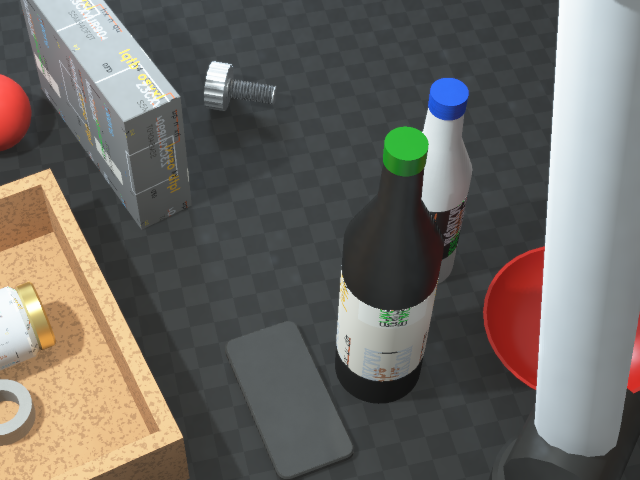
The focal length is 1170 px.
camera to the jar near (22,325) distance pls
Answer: 983 mm.
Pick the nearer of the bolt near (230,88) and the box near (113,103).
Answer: The box.
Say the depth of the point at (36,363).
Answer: 1027 mm.
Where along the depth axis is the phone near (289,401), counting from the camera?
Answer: 1006 mm.
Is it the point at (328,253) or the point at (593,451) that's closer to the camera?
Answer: The point at (593,451).
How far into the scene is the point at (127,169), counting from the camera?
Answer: 1057 mm.
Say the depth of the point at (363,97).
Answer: 1225 mm.
